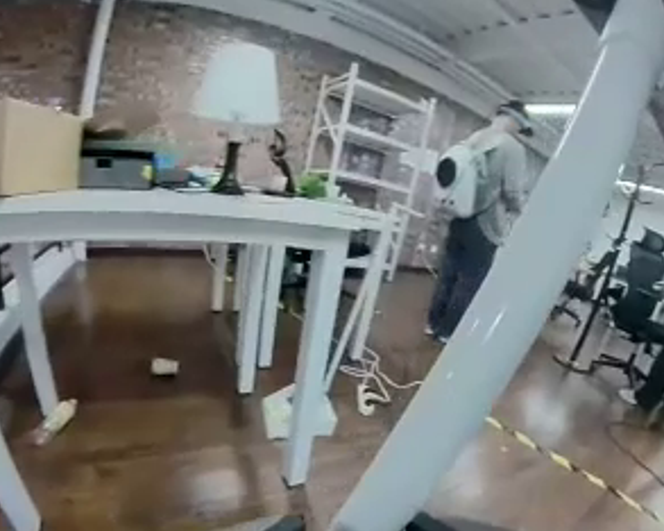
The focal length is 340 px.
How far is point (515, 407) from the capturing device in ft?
5.044

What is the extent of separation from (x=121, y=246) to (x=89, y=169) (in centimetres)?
296.7

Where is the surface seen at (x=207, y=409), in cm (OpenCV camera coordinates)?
(-47.8, 52.3, 116.5)

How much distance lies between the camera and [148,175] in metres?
0.702

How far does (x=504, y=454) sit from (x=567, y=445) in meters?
0.421

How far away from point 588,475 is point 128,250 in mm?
3933

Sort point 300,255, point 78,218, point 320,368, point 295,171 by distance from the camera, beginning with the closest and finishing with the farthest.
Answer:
1. point 78,218
2. point 320,368
3. point 300,255
4. point 295,171

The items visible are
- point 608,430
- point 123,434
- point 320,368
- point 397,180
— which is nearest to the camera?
point 320,368

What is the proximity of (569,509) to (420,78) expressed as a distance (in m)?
4.555

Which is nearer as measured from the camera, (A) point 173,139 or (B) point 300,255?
(B) point 300,255

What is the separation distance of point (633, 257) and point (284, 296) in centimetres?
282.9

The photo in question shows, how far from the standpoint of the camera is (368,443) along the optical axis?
1112mm

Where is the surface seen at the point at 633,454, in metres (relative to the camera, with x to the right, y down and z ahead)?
(1.554, 0.870, 1.194)

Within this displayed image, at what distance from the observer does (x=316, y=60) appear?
355.0 cm

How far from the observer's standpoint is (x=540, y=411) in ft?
5.017

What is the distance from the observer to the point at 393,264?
12.731ft

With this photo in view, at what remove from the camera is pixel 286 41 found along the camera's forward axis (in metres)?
3.371

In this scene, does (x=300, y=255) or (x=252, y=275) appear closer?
(x=252, y=275)

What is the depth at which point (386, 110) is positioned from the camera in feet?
12.817

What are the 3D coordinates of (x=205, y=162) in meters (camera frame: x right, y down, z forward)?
(-1.224, -1.036, 3.321)

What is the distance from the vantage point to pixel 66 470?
29.16 inches

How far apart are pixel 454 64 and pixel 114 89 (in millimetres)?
3624

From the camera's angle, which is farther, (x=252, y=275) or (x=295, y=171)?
(x=295, y=171)
